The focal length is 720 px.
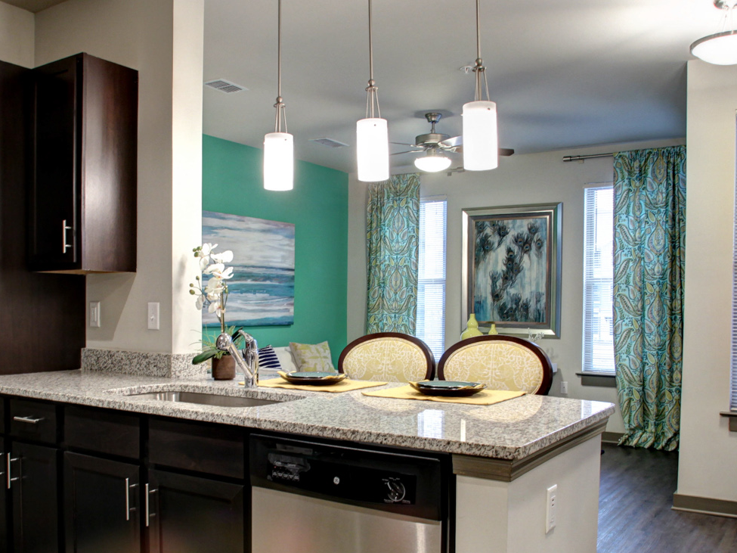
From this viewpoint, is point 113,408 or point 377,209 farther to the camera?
point 377,209

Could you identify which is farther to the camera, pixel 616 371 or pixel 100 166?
pixel 616 371

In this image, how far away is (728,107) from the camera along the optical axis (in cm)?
441

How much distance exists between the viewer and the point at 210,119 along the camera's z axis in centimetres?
600

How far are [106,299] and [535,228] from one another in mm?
4902

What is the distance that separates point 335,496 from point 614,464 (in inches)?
174

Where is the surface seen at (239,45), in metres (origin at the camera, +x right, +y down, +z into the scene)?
(-0.76, -1.32, 4.28)

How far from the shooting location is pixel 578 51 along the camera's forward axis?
4.40 m

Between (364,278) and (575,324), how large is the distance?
7.89 feet

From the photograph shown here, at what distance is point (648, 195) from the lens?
6627mm

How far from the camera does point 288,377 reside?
2840 millimetres

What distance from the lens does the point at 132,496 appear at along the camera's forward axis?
7.62 ft

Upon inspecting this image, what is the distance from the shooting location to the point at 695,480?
437 cm

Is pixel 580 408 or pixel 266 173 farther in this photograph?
pixel 266 173

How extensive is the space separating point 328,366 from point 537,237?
100 inches

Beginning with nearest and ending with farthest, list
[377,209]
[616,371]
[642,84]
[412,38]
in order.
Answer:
[412,38]
[642,84]
[616,371]
[377,209]

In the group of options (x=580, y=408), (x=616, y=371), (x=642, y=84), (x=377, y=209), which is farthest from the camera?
(x=377, y=209)

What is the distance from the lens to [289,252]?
7.31 m

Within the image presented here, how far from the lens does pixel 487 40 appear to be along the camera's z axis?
13.7 ft

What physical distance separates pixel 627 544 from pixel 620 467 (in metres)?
1.97

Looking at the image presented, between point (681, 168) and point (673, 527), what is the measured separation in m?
3.61

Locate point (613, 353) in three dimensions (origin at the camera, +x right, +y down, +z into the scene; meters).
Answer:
(2.27, 0.74, 6.81)

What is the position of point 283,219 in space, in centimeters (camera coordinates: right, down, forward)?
(-87, -55, 730)
